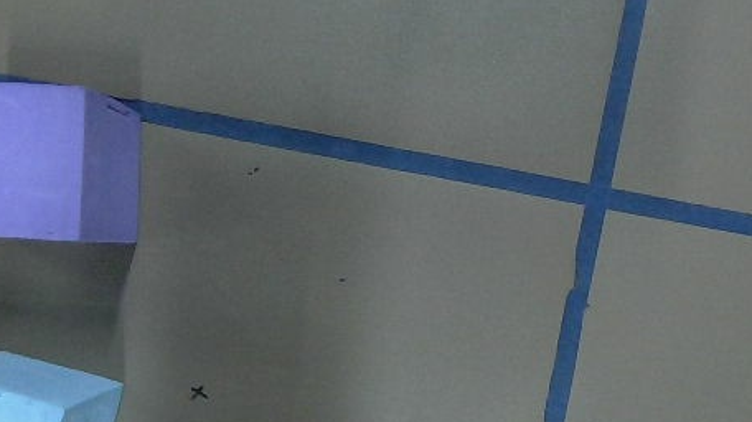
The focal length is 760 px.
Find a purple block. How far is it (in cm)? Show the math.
Pixel: (37, 162)
Endpoints: (30, 237), (37, 84)
Size in the image = √((37 - 30)² + (237 - 84)²) = 153 px
Real size ≈ 5.9 cm
Depth = focal length × real size / size in the image = 760 × 5.9 / 153 = 29.3 cm
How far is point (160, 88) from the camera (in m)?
0.35
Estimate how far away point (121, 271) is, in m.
0.35
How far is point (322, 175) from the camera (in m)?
0.35
